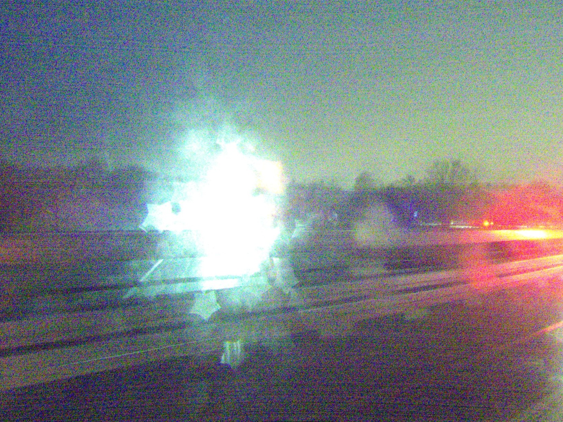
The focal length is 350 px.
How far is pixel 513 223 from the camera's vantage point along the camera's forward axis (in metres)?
33.5

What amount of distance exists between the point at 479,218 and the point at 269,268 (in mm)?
38800

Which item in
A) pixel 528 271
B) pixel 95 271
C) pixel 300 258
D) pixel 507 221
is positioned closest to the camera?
pixel 95 271

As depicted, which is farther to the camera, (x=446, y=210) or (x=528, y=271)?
(x=446, y=210)

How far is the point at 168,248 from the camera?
302 centimetres

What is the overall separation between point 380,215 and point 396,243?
63cm

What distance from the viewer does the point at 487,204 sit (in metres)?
48.7

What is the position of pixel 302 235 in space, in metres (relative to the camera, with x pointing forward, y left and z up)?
(4.37, -0.28, -0.29)

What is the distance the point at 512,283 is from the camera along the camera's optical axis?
479cm

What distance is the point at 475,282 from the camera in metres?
4.39

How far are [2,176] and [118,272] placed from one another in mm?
36251

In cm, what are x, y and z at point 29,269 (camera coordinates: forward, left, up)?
(225, 156, -35)

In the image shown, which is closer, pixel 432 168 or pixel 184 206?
pixel 432 168

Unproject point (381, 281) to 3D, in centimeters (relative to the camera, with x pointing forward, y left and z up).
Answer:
(375, -111, -75)

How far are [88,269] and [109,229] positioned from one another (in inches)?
2784

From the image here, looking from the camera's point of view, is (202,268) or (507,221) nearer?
(202,268)

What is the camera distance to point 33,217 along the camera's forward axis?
33.2 meters

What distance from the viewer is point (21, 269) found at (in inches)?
88.0

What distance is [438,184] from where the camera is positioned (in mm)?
41177

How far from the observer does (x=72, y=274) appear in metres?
2.35

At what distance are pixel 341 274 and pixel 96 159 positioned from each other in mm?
2665

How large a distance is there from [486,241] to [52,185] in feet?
154

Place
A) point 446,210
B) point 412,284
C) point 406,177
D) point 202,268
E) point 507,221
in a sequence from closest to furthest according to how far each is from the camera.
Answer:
point 202,268, point 412,284, point 507,221, point 446,210, point 406,177
